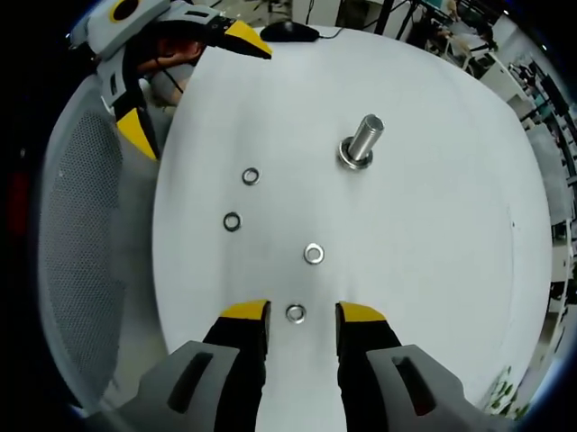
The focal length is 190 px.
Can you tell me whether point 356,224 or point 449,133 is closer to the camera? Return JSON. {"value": "point 356,224"}
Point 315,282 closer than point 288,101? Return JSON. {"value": true}
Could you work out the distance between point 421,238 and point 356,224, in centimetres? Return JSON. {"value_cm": 8.0}
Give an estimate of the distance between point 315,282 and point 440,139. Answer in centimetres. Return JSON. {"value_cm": 26.3}
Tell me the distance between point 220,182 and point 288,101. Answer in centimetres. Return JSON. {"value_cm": 13.0}
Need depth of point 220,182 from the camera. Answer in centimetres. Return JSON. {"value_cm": 18.4}
